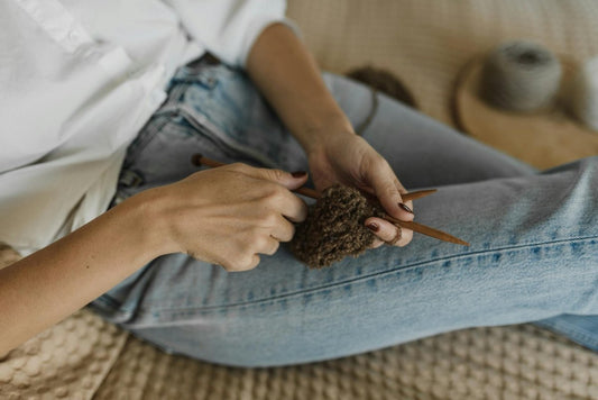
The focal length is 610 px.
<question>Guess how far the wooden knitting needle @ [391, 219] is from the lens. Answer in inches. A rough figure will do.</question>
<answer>Roughly 18in.</answer>
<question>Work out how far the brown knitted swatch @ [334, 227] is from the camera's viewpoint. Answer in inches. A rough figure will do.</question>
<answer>Roughly 18in.</answer>
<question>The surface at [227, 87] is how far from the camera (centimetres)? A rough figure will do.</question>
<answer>Roughly 60cm.</answer>
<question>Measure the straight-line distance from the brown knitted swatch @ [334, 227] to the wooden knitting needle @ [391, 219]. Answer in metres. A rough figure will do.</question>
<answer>Roughly 0.04m.</answer>
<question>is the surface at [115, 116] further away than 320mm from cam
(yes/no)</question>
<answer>Yes.</answer>
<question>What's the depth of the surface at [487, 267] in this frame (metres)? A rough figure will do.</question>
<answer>Roughly 0.46m.</answer>
